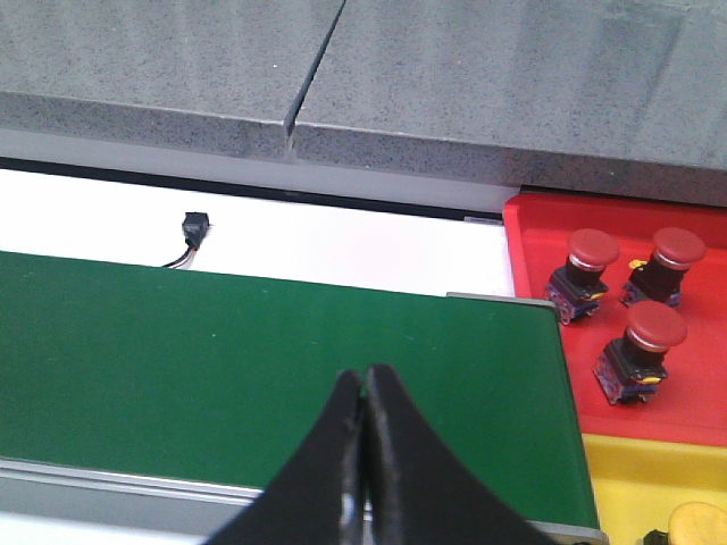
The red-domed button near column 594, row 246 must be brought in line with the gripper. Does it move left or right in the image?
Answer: Left
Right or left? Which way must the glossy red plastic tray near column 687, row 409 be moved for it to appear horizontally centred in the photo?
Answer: Left
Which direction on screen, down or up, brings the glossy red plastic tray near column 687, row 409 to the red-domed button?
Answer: Up
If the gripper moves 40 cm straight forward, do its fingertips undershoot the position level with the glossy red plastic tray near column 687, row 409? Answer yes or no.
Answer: No
